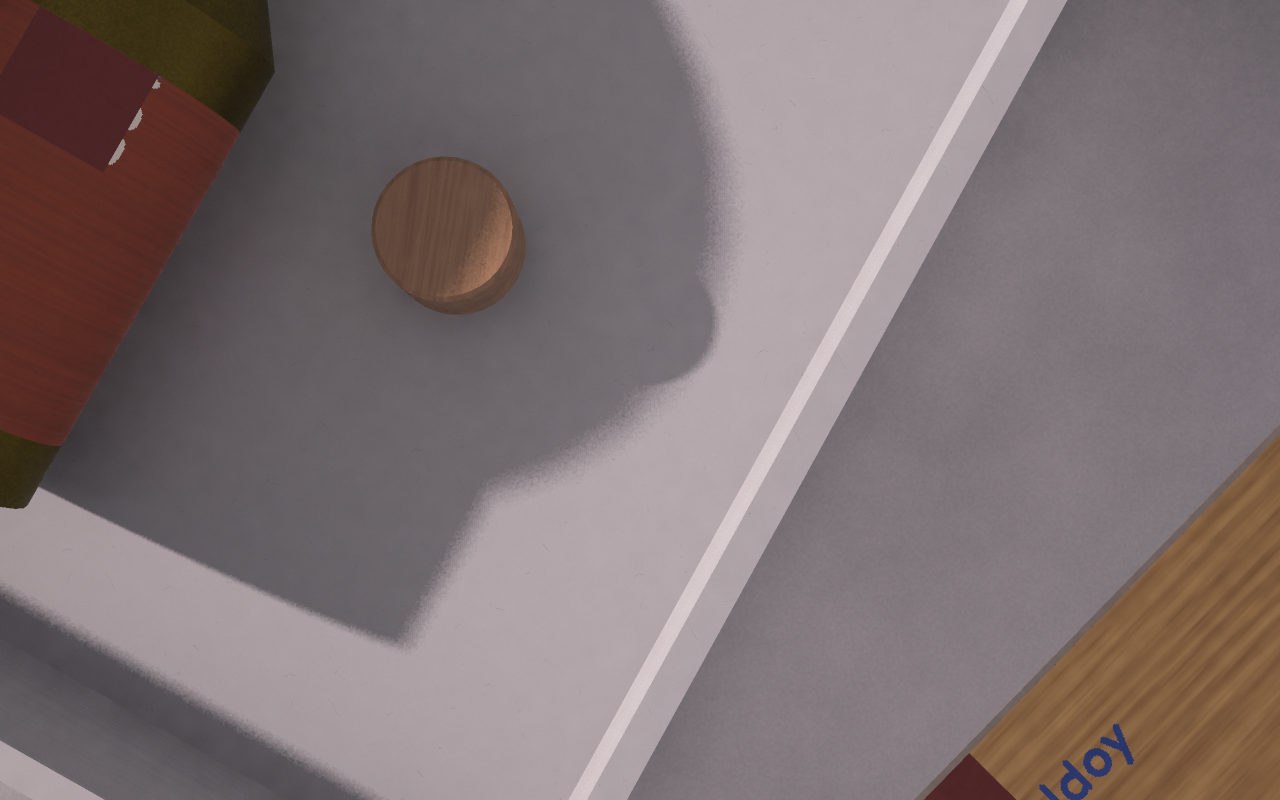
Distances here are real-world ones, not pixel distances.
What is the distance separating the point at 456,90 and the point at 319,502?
9.9cm

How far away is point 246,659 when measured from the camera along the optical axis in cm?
42.3

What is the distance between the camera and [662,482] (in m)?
0.42

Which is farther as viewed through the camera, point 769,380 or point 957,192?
point 769,380

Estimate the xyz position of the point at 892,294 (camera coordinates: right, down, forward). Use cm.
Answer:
(4.8, -2.0, 35.4)

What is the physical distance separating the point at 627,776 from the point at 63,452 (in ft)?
0.53

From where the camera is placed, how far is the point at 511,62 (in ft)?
1.41

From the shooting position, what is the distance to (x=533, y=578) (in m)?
0.42

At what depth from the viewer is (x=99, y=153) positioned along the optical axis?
367mm

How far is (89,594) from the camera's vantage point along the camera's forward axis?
1.391 ft

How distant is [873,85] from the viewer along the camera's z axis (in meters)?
0.43

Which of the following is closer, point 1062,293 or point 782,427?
point 782,427

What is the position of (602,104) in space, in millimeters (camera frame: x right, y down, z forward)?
(-9, -68, 429)

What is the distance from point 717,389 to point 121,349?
5.35 inches

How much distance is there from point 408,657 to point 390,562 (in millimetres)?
22

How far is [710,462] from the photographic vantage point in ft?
1.39

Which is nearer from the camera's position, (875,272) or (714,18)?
(875,272)
